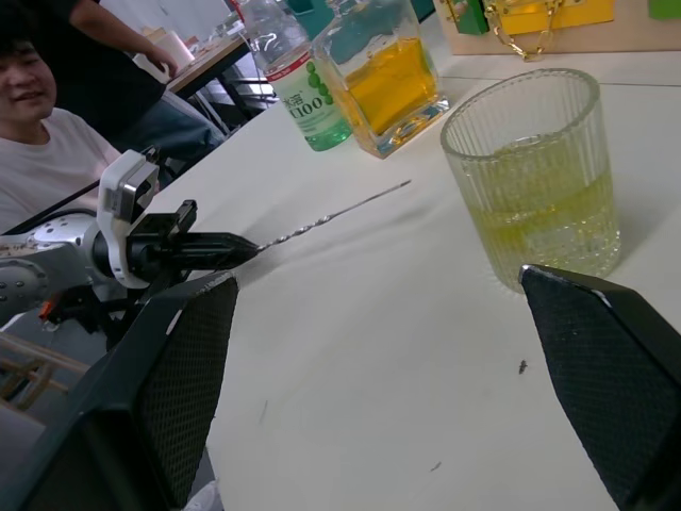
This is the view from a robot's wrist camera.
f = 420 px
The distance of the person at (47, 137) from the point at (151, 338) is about 1.114 m.
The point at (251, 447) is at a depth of 0.240 m.
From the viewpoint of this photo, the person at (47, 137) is 0.939 m away.
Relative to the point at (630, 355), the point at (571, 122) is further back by 0.101 m.
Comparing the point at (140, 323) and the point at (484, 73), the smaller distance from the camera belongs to the point at (140, 323).
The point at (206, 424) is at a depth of 0.081 m.
